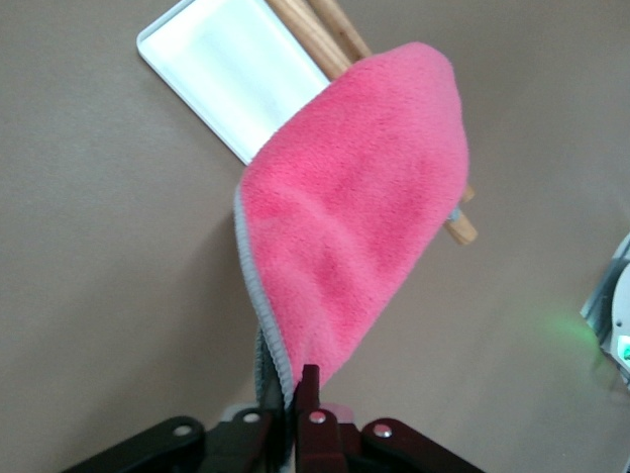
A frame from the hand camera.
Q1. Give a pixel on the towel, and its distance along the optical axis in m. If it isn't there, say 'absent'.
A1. x=356, y=260, 0.175 m

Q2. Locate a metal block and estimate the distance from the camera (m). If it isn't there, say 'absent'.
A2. absent

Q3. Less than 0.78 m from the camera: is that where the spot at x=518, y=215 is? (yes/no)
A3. yes

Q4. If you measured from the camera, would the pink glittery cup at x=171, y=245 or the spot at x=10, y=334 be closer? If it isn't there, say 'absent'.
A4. absent

